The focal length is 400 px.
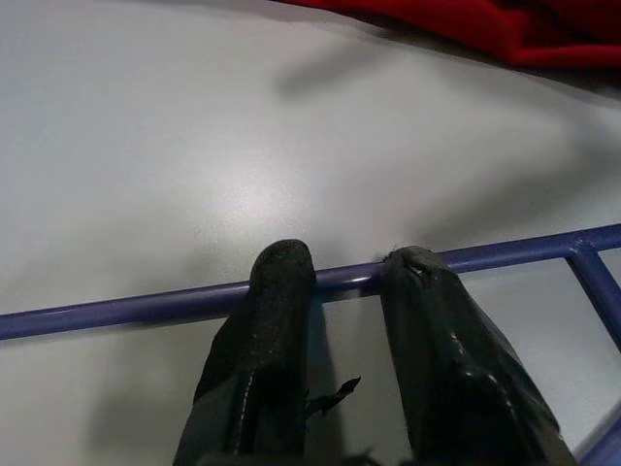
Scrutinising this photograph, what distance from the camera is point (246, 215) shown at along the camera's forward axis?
12.9 cm

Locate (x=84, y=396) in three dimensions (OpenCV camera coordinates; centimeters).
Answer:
(-5.8, 4.2, 10.1)

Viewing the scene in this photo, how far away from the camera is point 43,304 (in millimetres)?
115

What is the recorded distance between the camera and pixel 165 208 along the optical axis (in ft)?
0.434

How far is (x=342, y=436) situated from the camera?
8.9 centimetres

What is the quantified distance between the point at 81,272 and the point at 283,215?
0.064 metres

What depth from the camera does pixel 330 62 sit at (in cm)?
17.4

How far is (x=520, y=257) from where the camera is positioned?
114 mm

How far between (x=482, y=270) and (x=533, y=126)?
69 millimetres

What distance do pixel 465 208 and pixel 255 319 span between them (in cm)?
8.6

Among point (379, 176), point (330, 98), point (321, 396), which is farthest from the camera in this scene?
point (330, 98)

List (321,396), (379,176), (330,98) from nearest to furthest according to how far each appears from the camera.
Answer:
1. (321,396)
2. (379,176)
3. (330,98)

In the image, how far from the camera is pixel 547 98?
15.5 centimetres

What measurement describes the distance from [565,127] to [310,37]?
11.6 centimetres

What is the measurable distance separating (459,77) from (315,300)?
11.7cm

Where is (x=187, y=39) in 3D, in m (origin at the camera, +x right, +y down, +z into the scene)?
(-0.059, -0.094, 0.190)

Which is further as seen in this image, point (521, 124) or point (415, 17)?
point (415, 17)

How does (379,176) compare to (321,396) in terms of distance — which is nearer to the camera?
(321,396)

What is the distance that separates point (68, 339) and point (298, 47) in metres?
0.149

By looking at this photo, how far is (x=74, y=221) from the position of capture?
13.1 cm

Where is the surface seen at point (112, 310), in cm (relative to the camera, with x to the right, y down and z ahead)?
(-5.6, 2.2, 11.1)

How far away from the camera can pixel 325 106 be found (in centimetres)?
15.8

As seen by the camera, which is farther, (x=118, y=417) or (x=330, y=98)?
(x=330, y=98)
